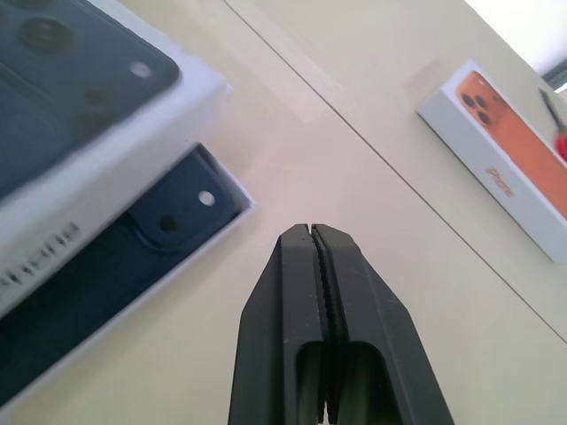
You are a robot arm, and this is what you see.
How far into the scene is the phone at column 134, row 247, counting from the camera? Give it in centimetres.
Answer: The phone at column 134, row 247 sits about 13.5 cm away.
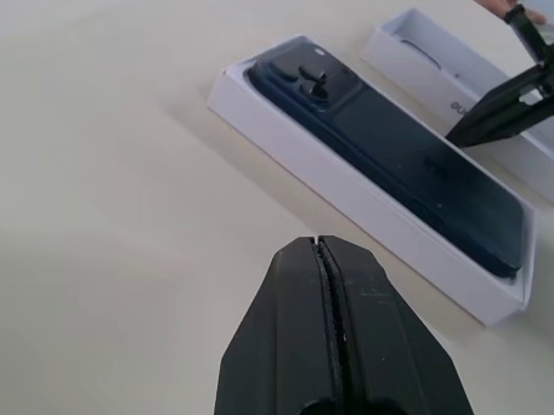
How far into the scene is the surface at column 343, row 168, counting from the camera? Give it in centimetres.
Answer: The surface at column 343, row 168 sits about 22.3 cm away.
